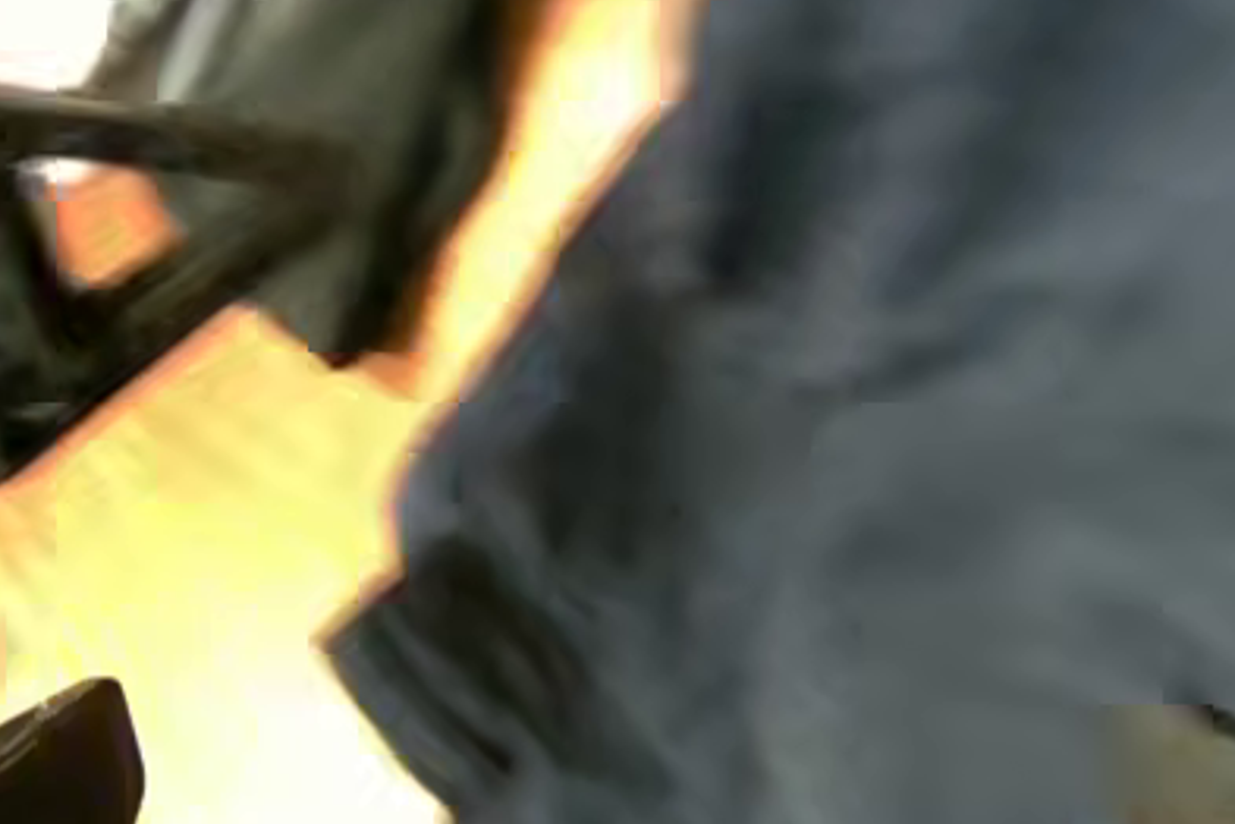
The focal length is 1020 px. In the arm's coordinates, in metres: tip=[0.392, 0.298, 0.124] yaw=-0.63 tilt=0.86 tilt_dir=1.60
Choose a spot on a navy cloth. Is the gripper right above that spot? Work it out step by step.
Navy cloth: at (1076, 378)
Going straight down, the gripper lands at: (1039, 655)
Error right in the image ≈ 0.011 m
Error up in the image ≈ 0.053 m
Image right, in the arm's axes = (cos(yaw), sin(yaw)) = (cos(-0.63), sin(-0.63)) = (0.808, -0.589)
Image up, in the arm's axes = (-sin(yaw), cos(yaw)) = (0.589, 0.808)
Move = error right × image right + error up × image up = 0.011 × (0.808, -0.589) + 0.053 × (0.589, 0.808) = (0.040, 0.036) m
Target = tip + move = (0.392, 0.298) + (0.040, 0.036) = (0.432, 0.334) m
Distance to move = √(0.040² + 0.036²) = 0.054 m
Lined up (within 0.02 m)? 0.054 ≥ 0.02, so no
